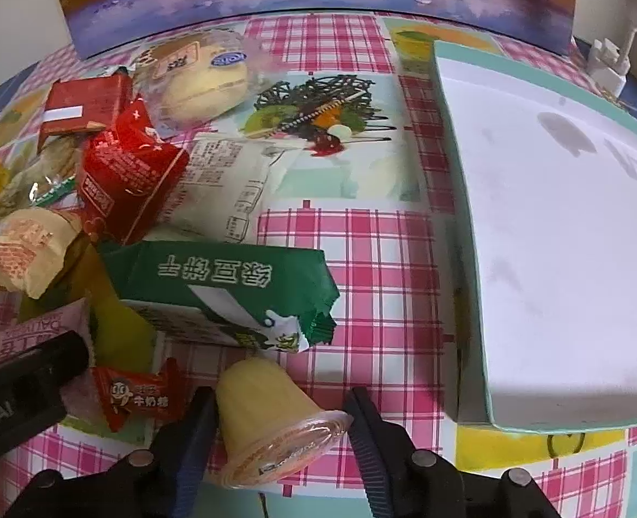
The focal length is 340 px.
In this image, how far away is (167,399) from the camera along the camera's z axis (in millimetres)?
112

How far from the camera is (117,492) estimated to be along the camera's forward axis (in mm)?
50

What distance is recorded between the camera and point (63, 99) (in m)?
0.166

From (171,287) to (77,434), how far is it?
0.099 metres

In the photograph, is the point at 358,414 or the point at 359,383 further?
the point at 359,383

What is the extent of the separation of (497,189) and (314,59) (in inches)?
6.31

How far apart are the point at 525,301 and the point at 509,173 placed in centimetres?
7.6

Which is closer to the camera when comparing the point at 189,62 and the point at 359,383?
the point at 359,383

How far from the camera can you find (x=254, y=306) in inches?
3.83

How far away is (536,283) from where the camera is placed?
137mm

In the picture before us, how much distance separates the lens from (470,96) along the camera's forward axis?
0.196 meters

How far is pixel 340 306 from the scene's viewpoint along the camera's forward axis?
5.43 inches

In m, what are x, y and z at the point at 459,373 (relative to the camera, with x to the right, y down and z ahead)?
(0.059, 0.045, 0.124)

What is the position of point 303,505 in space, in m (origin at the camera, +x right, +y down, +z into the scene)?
(-0.003, 0.092, 0.101)

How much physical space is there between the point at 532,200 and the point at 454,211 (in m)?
0.053

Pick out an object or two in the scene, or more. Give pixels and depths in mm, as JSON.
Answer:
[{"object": "small red wrapped candy", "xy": [139, 397], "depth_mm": 110}, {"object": "pink checked tablecloth", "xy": [382, 260], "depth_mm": 147}, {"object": "pale yellow plastic jelly cup", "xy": [273, 413], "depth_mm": 91}, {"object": "green foil biscuit packet", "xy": [218, 271], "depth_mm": 102}]

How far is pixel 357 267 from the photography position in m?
0.145

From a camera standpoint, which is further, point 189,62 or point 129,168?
point 189,62
